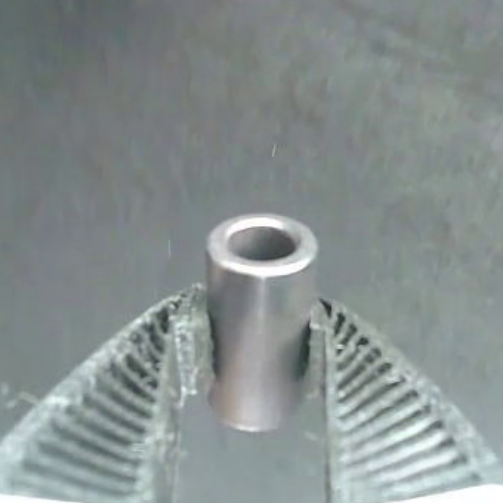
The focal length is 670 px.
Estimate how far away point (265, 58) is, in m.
0.242
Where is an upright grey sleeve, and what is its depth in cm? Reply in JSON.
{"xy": [262, 290], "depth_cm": 11.5}
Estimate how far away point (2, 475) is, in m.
0.084
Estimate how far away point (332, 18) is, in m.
0.243
